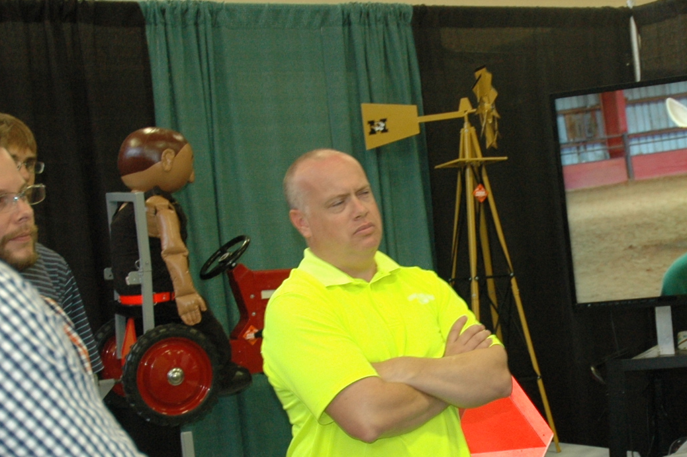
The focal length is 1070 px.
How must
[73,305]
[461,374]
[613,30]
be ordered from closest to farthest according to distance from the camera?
[461,374], [73,305], [613,30]

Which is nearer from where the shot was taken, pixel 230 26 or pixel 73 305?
pixel 73 305

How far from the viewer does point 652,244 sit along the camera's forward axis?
3931mm

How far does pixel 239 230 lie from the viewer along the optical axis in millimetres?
4163

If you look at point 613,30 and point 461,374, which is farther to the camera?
point 613,30

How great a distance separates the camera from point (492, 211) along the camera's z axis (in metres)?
4.35

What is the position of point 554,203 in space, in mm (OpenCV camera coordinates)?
(882, -108, 4449)

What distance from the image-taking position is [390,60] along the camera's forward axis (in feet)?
14.6

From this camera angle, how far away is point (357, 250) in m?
2.53

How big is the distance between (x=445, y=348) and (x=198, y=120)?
1.93 m

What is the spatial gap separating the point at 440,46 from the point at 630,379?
5.20ft

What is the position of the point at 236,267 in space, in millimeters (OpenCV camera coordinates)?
(-354, 135, 3659)

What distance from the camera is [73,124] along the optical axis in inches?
158

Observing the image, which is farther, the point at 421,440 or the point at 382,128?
the point at 382,128

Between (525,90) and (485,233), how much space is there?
2.21 feet

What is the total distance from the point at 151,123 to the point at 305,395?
6.75 feet

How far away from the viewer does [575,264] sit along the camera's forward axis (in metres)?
4.07

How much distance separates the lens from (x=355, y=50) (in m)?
4.40

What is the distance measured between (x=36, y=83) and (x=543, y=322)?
220cm

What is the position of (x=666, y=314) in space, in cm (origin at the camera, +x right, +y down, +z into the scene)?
(119, 31, 385)

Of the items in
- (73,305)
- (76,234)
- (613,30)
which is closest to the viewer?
(73,305)

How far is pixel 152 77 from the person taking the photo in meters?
4.14

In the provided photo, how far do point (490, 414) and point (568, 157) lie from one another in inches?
40.2
